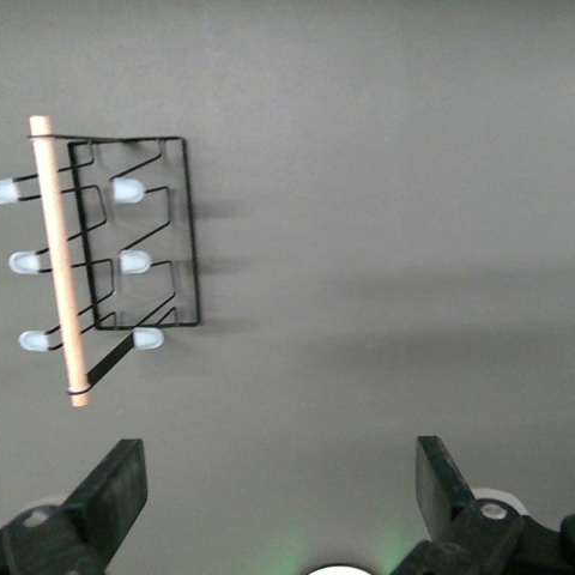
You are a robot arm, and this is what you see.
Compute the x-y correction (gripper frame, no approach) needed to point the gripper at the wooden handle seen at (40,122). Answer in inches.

Left by 7.9 in and up by 6.9 in.

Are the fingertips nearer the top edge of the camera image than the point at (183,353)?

No.

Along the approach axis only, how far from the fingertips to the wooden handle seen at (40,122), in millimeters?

208 mm.

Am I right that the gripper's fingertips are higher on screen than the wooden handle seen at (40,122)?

No.

